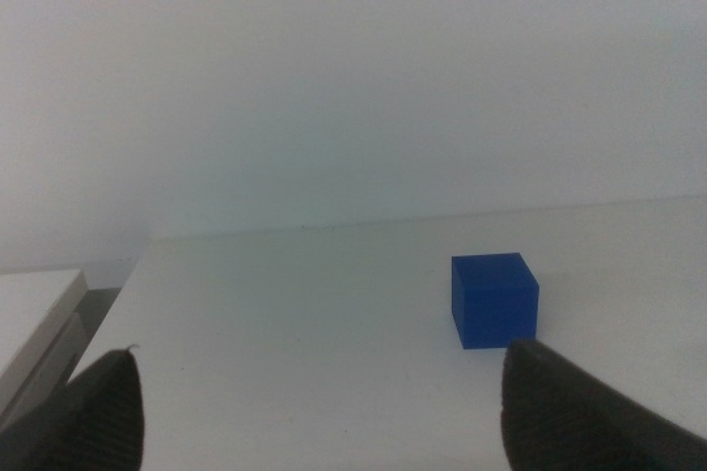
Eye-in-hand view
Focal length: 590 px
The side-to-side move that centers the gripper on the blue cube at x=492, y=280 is 126 mm to the right.
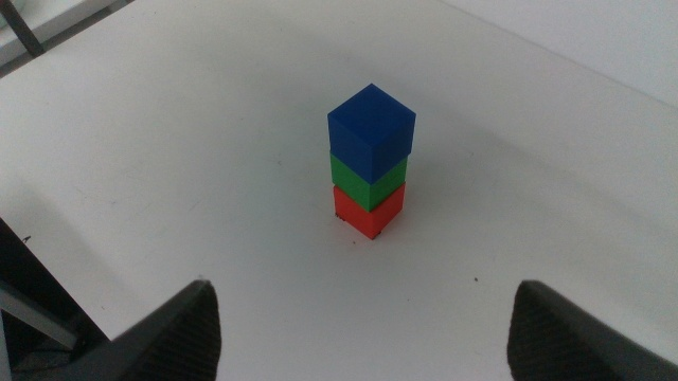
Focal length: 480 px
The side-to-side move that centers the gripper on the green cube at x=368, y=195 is 17 mm to the right.
